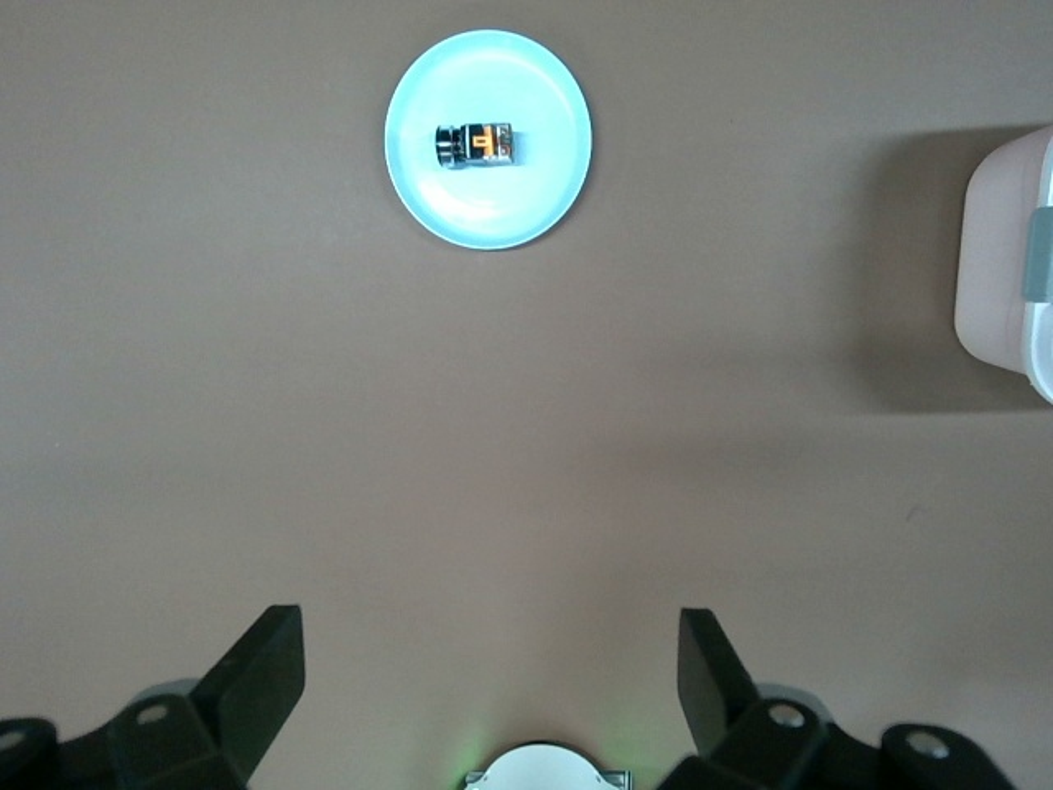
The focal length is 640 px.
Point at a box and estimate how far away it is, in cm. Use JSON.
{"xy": [1007, 264], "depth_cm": 49.7}
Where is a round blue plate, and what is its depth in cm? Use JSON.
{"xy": [494, 208], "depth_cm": 59.0}
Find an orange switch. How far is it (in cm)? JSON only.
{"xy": [481, 145], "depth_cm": 54.9}
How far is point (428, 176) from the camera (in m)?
0.585
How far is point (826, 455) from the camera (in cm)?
62.8
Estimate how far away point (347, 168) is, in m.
0.595
